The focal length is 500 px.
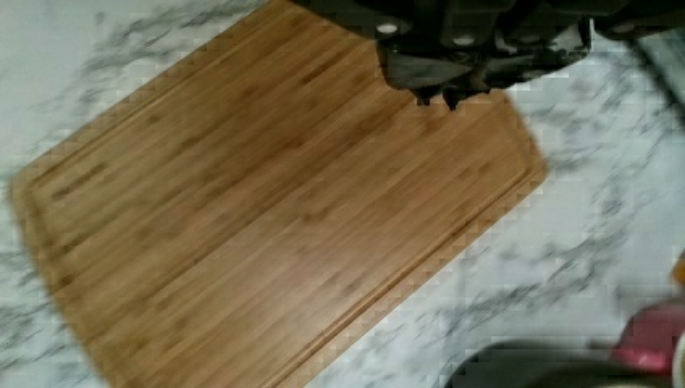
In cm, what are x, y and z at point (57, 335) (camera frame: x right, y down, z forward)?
(-24.1, 12.1, 41.1)

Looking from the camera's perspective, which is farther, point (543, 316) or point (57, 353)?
point (543, 316)

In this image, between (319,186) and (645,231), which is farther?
(645,231)

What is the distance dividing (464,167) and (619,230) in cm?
16.3

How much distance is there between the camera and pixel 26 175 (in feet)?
1.43

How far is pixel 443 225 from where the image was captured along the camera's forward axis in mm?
450

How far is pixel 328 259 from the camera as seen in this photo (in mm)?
435

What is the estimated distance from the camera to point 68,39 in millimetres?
471

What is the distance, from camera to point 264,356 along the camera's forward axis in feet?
1.38

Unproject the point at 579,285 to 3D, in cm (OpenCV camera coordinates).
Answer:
(21.3, 9.0, 46.5)

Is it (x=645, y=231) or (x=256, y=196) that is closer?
(x=256, y=196)

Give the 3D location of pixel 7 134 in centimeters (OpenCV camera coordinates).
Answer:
(-30.7, -4.8, 44.7)

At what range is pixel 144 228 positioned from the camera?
43.0cm

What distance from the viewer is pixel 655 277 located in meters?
0.47

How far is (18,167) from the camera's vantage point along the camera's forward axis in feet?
1.44

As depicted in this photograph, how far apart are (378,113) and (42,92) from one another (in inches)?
12.15

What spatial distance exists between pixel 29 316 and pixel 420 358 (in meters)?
0.33

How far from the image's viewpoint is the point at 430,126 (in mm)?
463

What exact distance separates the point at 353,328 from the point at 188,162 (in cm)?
20.6

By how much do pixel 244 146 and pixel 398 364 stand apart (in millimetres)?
236

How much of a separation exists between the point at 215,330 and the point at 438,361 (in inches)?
7.67
